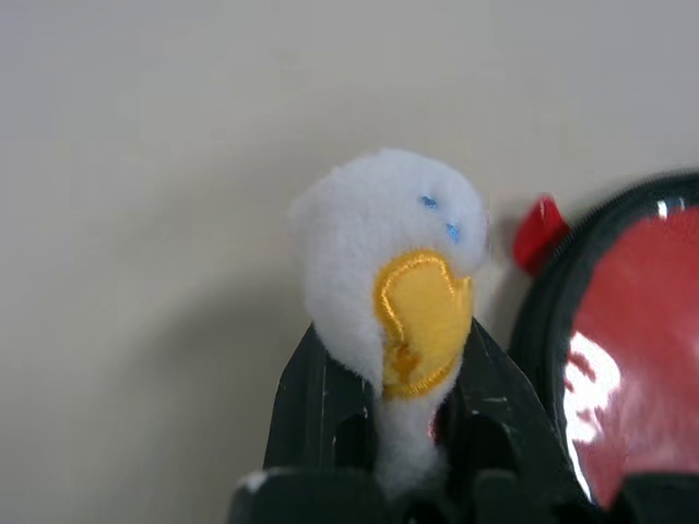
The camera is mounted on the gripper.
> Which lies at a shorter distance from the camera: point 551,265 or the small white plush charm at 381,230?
small white plush charm at 381,230
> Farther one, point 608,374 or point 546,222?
point 546,222
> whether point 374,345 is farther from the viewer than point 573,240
no
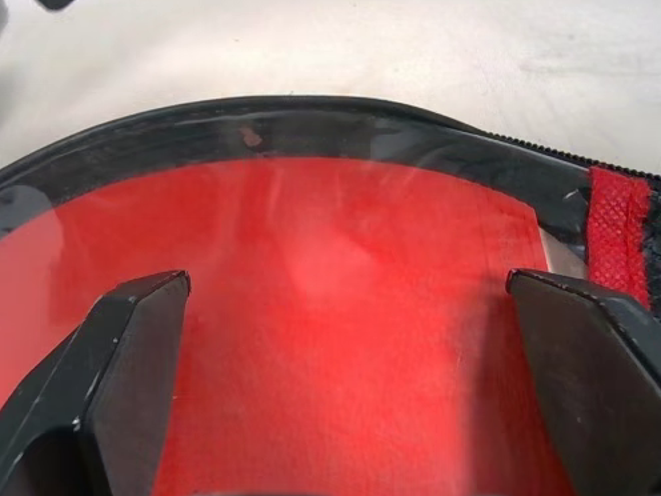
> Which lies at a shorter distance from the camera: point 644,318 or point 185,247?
point 644,318
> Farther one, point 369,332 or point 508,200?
point 508,200
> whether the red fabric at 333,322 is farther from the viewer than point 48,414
yes
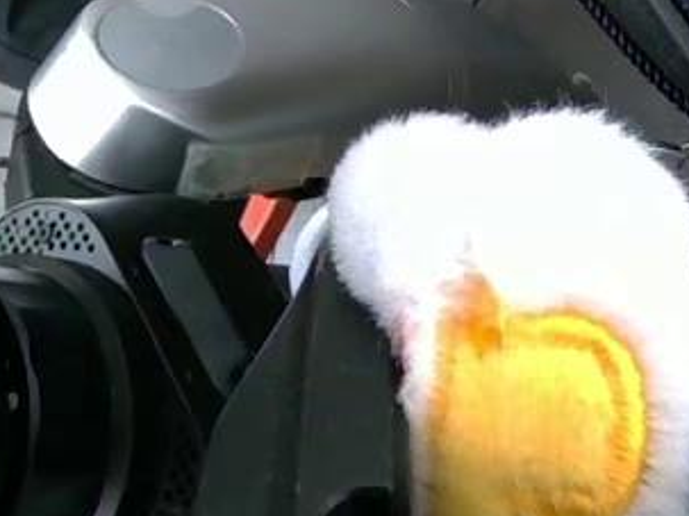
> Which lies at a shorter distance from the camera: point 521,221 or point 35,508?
point 521,221
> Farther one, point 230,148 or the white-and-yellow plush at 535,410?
point 230,148
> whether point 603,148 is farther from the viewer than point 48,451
no
